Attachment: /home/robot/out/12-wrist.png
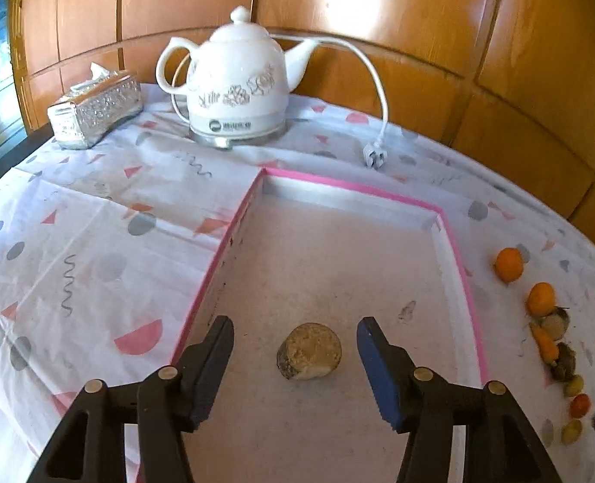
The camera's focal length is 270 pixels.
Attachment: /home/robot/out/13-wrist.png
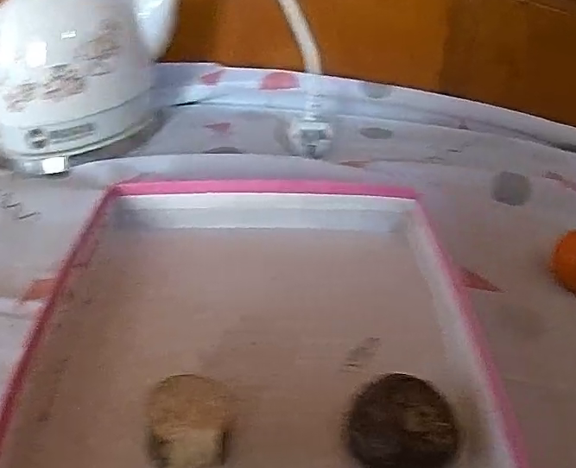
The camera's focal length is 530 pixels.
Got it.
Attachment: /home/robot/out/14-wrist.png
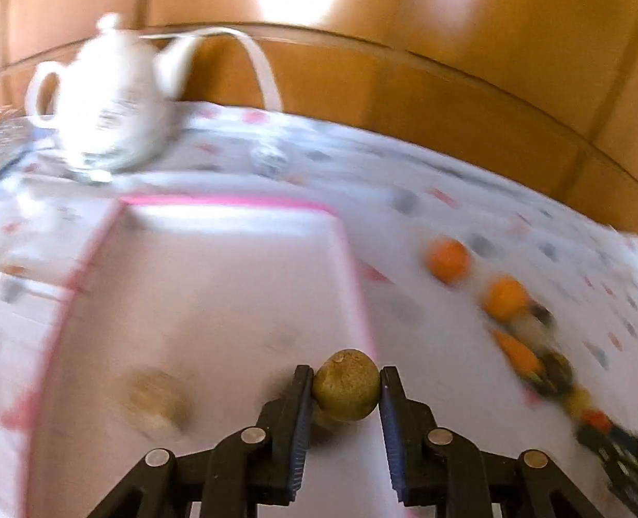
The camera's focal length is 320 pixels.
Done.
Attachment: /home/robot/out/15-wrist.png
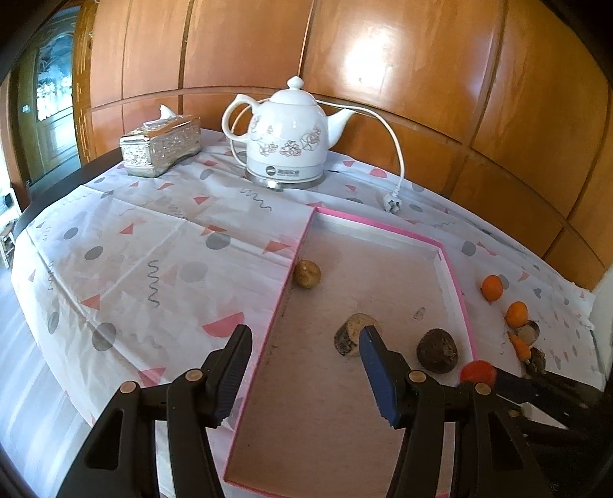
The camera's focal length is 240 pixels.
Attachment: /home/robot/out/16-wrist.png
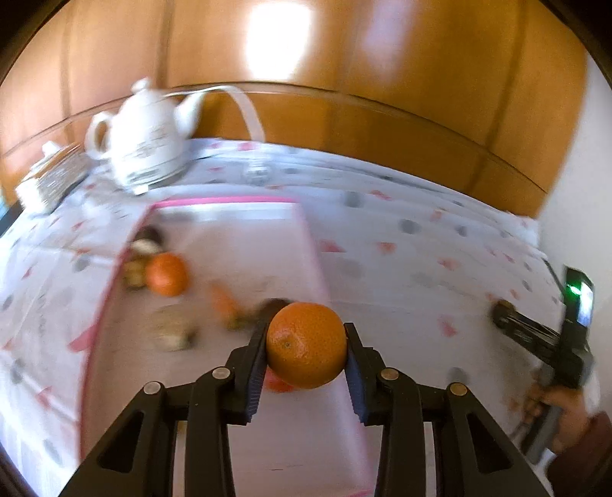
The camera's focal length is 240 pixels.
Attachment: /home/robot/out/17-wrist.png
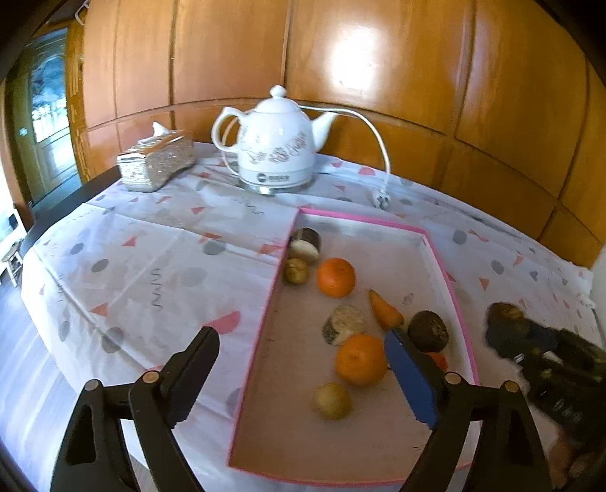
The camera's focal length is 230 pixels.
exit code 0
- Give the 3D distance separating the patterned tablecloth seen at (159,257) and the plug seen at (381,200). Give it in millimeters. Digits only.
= 362
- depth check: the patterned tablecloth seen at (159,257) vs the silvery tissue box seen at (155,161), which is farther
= silvery tissue box
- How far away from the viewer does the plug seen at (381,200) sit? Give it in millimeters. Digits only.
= 384
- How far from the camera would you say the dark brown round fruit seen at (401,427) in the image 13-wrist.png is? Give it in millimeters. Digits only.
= 173
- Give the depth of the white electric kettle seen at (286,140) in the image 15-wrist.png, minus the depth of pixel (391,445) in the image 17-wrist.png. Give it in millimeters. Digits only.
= 202
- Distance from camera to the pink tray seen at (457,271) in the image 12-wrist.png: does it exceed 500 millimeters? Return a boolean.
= false
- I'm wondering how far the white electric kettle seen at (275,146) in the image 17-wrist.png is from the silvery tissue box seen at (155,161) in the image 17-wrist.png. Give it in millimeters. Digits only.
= 256
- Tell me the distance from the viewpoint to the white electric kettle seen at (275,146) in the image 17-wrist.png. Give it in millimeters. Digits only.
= 337
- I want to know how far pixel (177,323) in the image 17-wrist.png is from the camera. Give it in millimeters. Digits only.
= 190
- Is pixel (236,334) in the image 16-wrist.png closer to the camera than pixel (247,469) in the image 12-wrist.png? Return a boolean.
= false
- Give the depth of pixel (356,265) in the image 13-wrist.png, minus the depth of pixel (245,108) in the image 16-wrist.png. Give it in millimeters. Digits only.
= -83
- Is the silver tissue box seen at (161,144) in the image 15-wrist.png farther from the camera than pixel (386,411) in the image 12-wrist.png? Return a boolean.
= true
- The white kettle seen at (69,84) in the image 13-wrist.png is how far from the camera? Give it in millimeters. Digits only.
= 365
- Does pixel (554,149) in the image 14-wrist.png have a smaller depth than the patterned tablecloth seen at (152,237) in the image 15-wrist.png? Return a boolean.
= false
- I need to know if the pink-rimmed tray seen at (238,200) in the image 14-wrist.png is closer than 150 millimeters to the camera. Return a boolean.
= false
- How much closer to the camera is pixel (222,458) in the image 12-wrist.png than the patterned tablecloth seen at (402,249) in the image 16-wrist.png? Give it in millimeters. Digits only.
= 195
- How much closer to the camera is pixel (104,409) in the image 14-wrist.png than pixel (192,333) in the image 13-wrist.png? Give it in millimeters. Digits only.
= 108
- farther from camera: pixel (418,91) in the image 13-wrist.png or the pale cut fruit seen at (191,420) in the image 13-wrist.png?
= pixel (418,91) in the image 13-wrist.png
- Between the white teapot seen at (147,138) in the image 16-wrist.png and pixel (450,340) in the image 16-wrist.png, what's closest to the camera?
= pixel (450,340) in the image 16-wrist.png
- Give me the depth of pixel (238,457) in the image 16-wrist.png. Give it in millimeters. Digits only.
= 108
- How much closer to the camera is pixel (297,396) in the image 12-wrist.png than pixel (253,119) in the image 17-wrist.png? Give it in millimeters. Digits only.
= 195
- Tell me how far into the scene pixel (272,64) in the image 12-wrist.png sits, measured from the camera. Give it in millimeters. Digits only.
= 277
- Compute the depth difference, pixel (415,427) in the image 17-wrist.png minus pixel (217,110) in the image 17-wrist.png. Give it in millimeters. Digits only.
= -357
